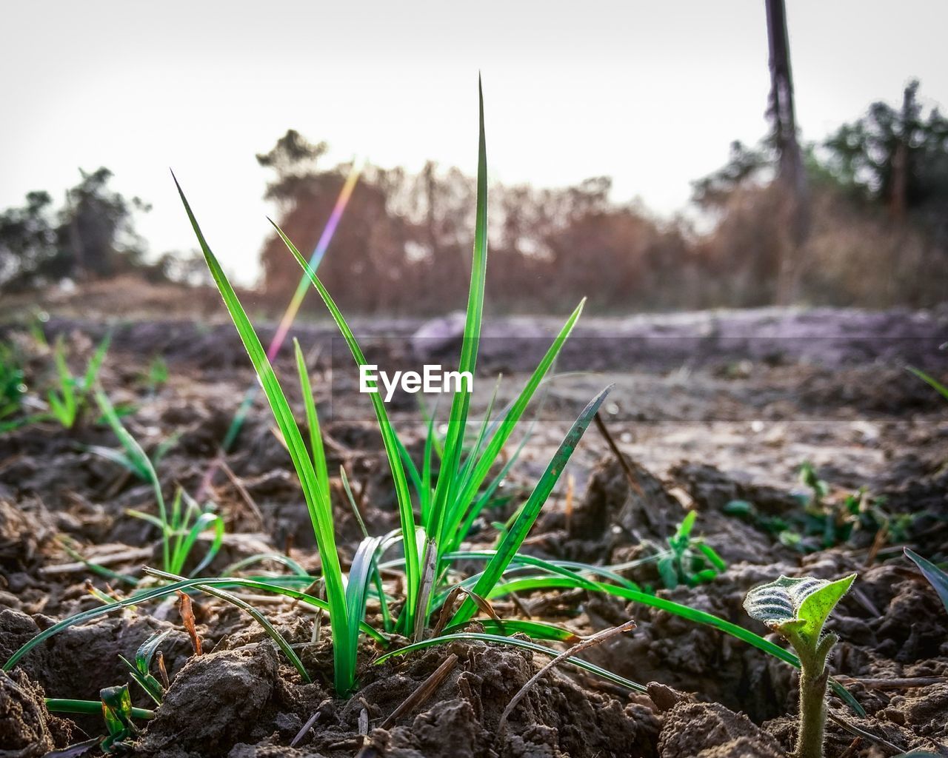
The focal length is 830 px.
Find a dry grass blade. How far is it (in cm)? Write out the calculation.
Location: (558, 659)
Opposite edges: (497, 725), (630, 619)
Size in the image = sqrt((630 - 497)^2 + (725 - 619)^2) = 170 px
True size: about 4.7 cm
Distance = focal length * true size / size in the image = 830 * 4.7 / 170 = 22.9 cm
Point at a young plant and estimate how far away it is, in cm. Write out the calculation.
Location: (439, 496)
Opposite edges: (415, 638), (481, 98)
Size in the image = sqrt((481 - 415)^2 + (638 - 98)^2) = 544 px
True size: about 16.3 cm
Distance = focal length * true size / size in the image = 830 * 16.3 / 544 = 24.9 cm
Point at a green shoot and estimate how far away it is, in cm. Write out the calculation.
Location: (301, 464)
Opposite edges: (175, 180), (354, 684)
Size in the image = sqrt((354 - 175)^2 + (684 - 180)^2) = 535 px
True size: about 15.1 cm
Distance = focal length * true size / size in the image = 830 * 15.1 / 535 = 23.4 cm
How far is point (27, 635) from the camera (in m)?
0.26
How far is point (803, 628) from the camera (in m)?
0.20
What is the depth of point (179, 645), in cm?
27.2
